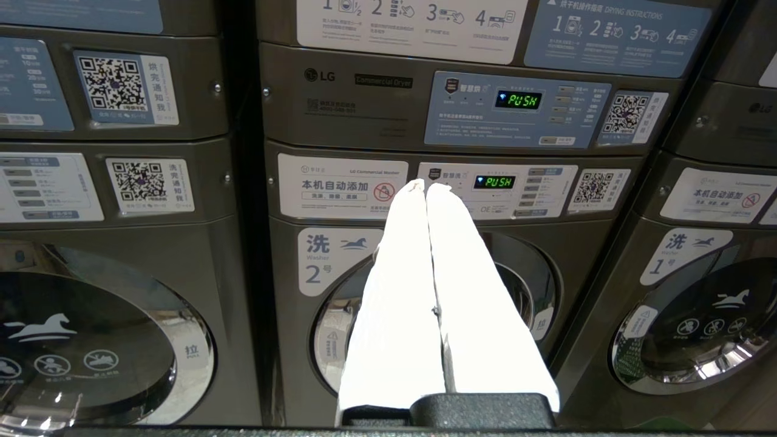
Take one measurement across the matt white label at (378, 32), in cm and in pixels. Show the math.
Physical span ≈ 28.5 cm
Opposite edges: (297, 32), (519, 32)
Apparent span = 519 - 297 = 222 px
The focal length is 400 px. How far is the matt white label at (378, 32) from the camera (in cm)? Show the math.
Depth = focal length * physical span / apparent span = 400 * 28.5 / 222 = 51.4 cm
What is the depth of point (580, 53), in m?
0.548
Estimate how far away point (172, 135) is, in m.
0.531
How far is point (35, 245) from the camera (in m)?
0.587
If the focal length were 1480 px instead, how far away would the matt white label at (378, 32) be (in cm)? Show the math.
Depth = focal length * physical span / apparent span = 1480 * 28.5 / 222 = 190.0 cm
